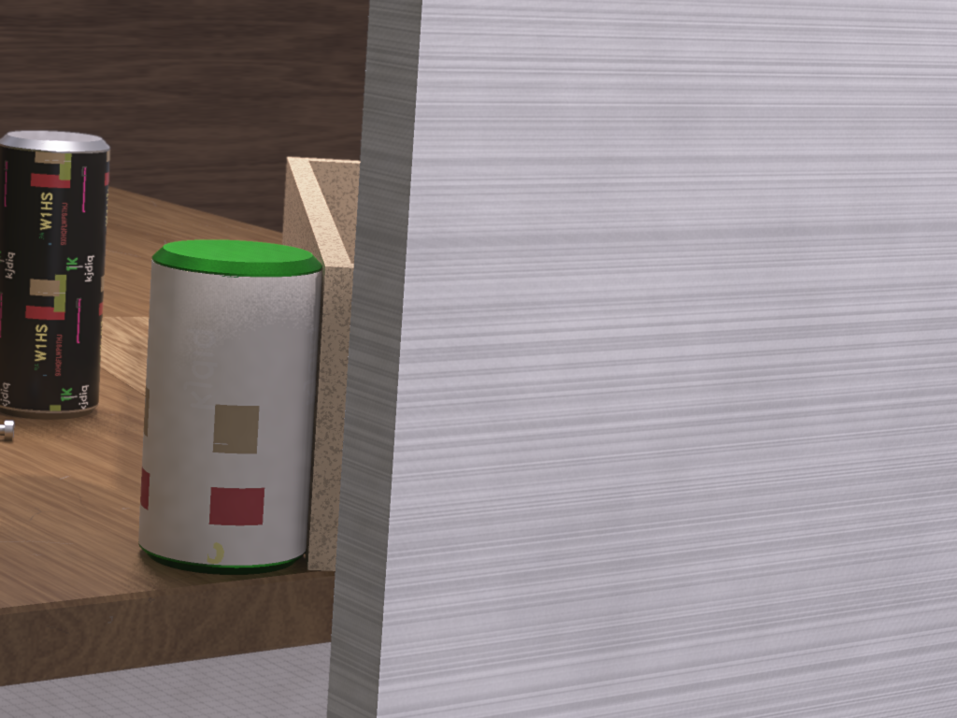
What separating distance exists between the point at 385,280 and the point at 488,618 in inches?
3.33

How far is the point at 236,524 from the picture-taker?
1051mm

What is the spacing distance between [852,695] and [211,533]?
1.293 feet

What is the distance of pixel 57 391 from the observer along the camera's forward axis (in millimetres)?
1314

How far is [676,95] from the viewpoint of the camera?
63.9 centimetres

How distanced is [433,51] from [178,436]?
47.5 cm

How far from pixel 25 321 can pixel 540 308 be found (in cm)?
71.8

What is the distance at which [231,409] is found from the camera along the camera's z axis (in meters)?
1.043

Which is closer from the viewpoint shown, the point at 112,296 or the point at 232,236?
the point at 112,296

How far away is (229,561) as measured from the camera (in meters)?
1.054

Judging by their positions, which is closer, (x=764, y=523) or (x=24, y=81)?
(x=764, y=523)

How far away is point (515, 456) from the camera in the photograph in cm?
63.0

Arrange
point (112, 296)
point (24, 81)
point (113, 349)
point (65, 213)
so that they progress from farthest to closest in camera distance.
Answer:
point (24, 81), point (112, 296), point (113, 349), point (65, 213)

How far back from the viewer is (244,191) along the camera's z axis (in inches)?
195.93

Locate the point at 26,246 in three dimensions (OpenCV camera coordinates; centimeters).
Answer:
(-21.4, -5.3, 130.1)

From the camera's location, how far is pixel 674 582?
2.187 feet

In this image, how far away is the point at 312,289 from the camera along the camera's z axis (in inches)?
41.52

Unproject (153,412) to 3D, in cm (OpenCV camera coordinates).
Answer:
(-12.5, 2.1, 105.8)

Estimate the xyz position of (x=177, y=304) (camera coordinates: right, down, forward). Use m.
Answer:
(-0.114, -0.021, 1.042)

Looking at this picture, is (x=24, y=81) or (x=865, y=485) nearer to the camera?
(x=865, y=485)

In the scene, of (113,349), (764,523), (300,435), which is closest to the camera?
(764,523)

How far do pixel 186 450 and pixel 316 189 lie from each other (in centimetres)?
27.4

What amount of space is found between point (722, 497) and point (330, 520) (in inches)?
16.43
